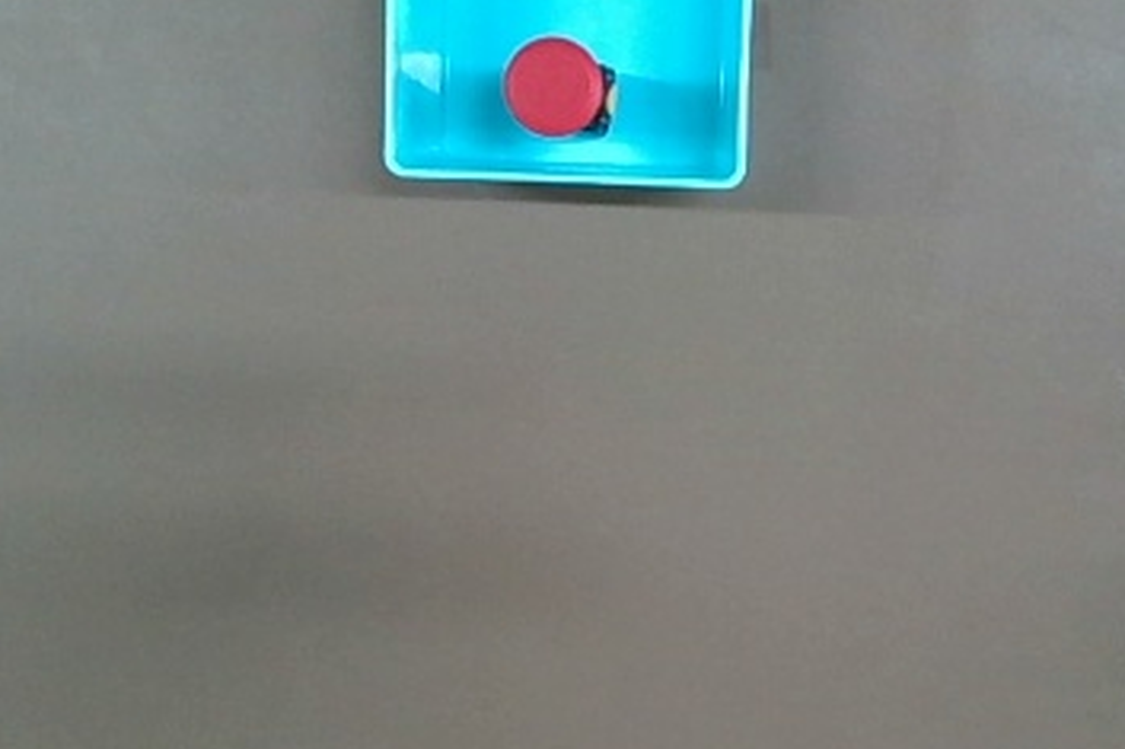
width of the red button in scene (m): 0.040
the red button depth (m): 0.488
